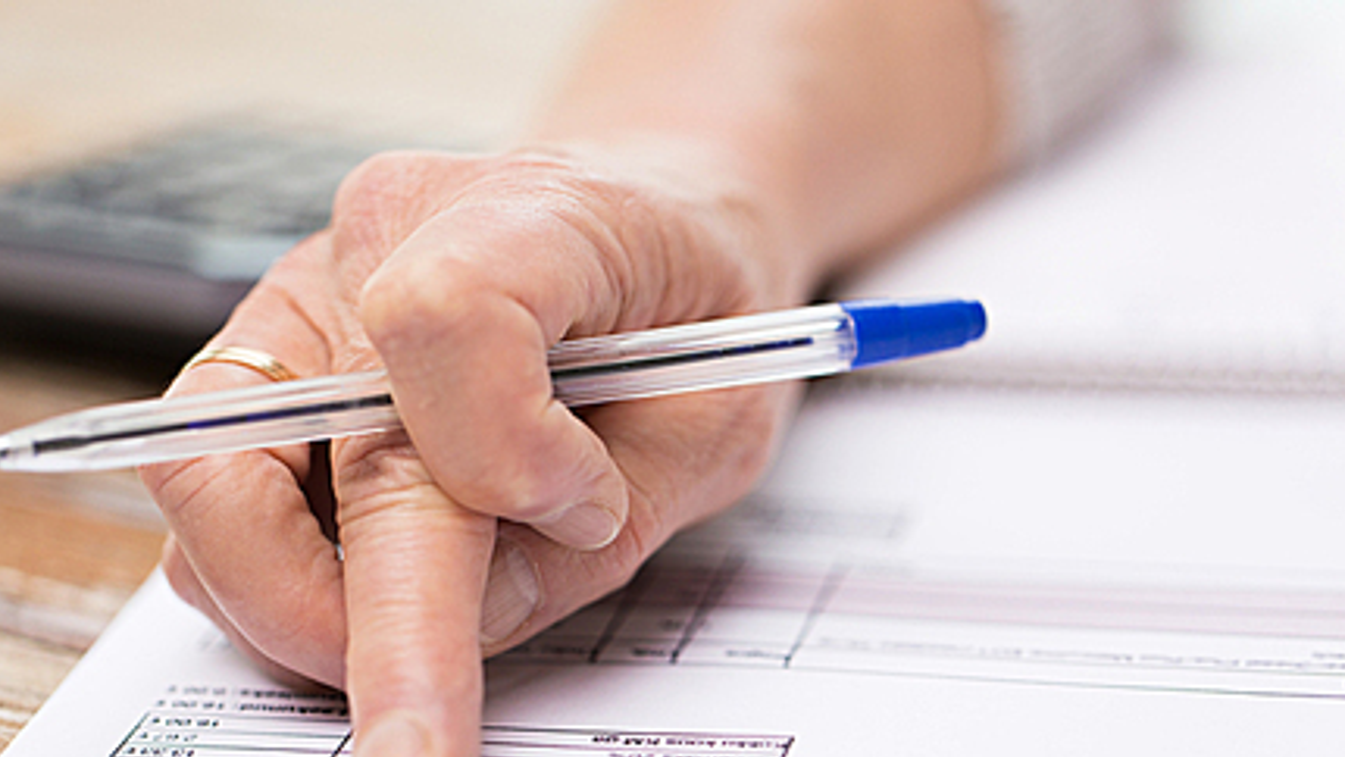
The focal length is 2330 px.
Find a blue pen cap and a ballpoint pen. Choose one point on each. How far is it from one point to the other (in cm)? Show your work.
Blue pen cap: pixel (911, 326), depth: about 31.5 cm
Ballpoint pen: pixel (567, 367), depth: about 28.9 cm
Difference in the image plane: about 4.7 cm
Depth difference = 31.5 - 28.9 = 2.6 cm
Distance = sqrt(difference in the image plane^2 + depth difference^2) = sqrt(4.7^2 + 2.6^2) = 5.4 cm
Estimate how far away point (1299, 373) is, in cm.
37.5
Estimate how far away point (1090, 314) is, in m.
0.390
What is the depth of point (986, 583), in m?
0.322
